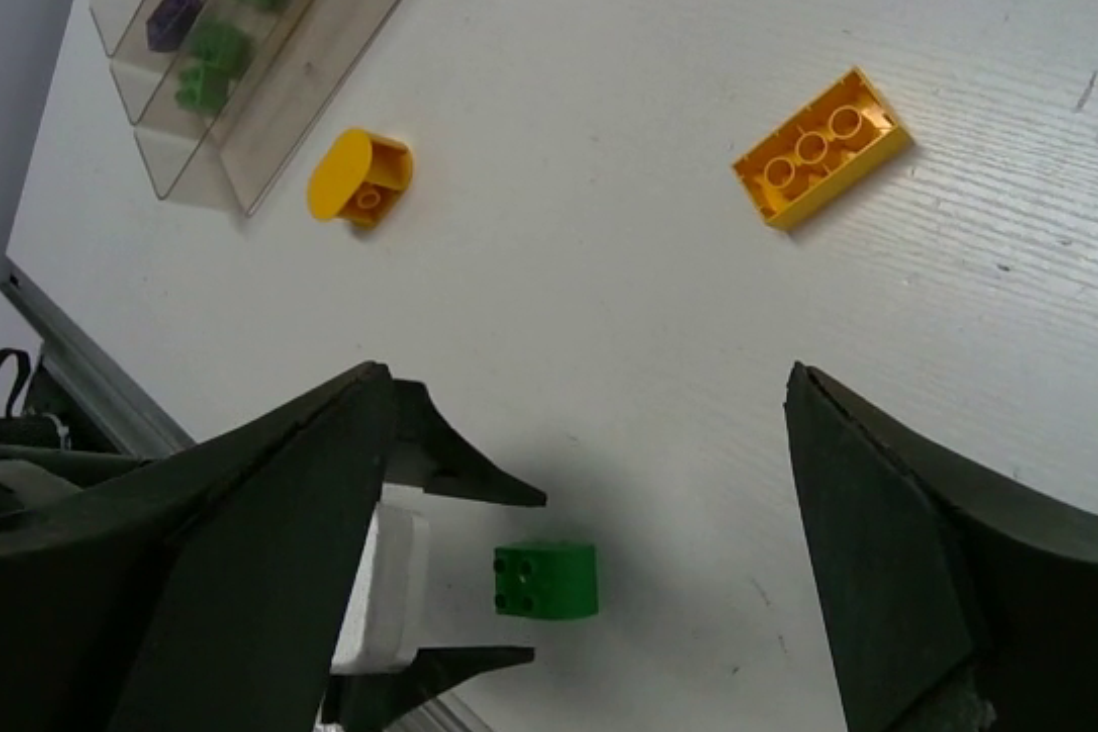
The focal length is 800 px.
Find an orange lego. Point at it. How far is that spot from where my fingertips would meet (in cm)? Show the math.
Where the fingertips would meet: at (589, 383), depth ≈ 14.9 cm
Orange lego: at (846, 132), depth ≈ 31.7 cm
Forward = object depth − fingertip depth = 31.7 − 14.9 = 16.8 cm
Right of the fingertips ≈ 9.5 cm
Down from the fingertips ≈ -8.2 cm
Straight-line distance = √(forward² + right² + down²) = √(16.8² + 9.5² + (-8.2)²) = 21.0 cm
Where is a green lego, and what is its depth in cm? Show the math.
Position in the image: (544, 577)
Opposite edges: (496, 580), (595, 580)
Size in the image = 595 − 496 = 99 px
Real size ≈ 4.8 cm
Depth = focal length × real size ÷ size in the image = 800 × 4.8 ÷ 99 = 38.8 cm
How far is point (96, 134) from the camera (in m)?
0.733
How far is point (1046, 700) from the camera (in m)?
0.063
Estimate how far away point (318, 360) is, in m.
0.508
